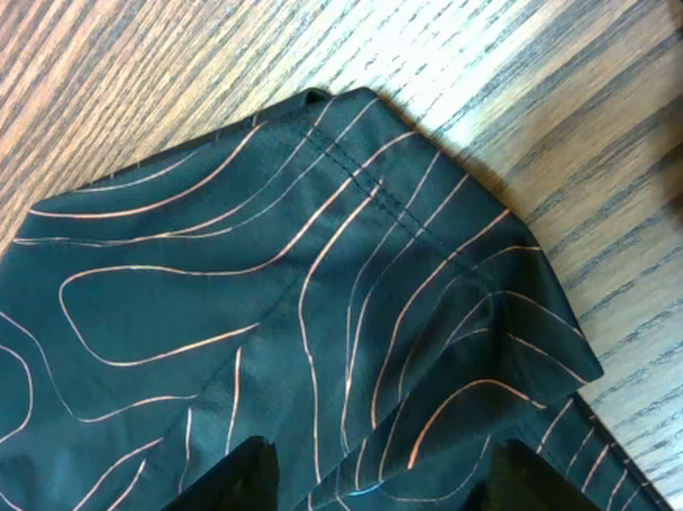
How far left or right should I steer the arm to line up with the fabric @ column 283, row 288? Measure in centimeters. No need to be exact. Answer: Left 3 centimeters.
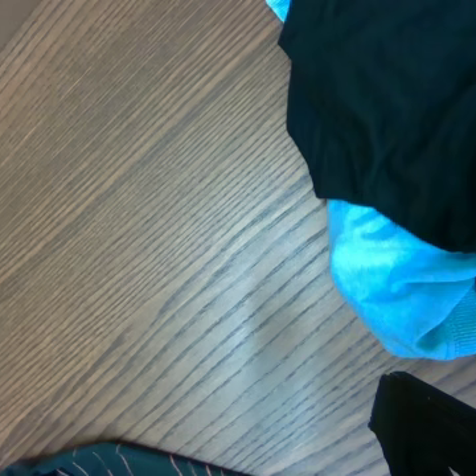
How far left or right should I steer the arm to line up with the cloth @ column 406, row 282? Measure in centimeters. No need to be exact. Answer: Right 11 centimeters.
